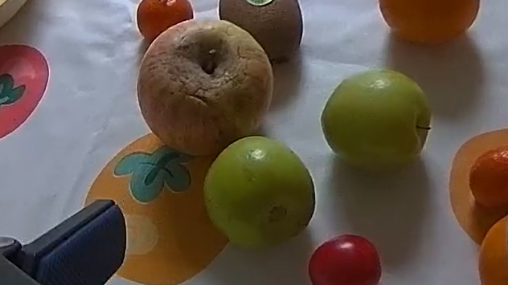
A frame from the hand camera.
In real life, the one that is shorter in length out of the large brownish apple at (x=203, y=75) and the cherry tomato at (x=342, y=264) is the cherry tomato.
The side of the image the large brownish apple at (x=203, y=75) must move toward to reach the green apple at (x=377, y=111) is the right.
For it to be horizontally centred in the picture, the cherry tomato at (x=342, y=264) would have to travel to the left.
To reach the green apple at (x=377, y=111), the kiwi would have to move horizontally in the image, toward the right.
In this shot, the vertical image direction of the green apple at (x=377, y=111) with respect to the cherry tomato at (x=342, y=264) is up.
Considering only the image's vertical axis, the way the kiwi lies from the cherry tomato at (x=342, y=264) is up.
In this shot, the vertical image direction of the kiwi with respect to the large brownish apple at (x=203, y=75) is up.
